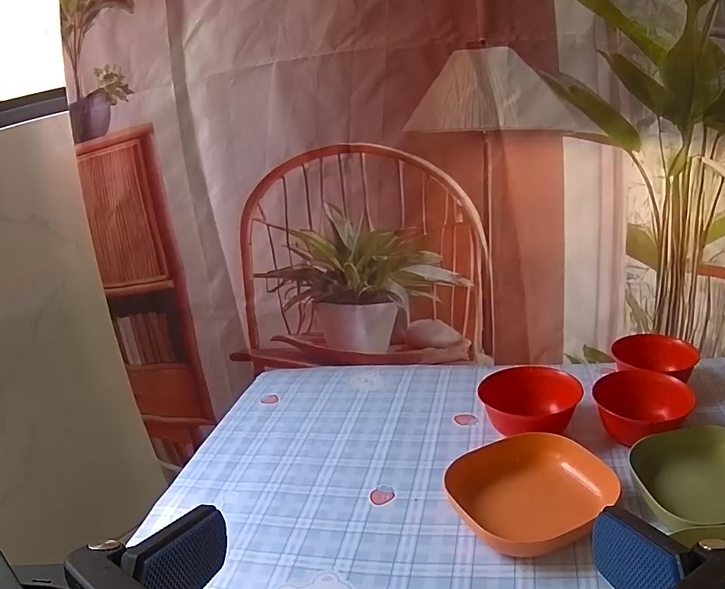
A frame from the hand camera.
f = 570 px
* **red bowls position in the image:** (529, 398)
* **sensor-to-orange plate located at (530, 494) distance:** 478 mm.
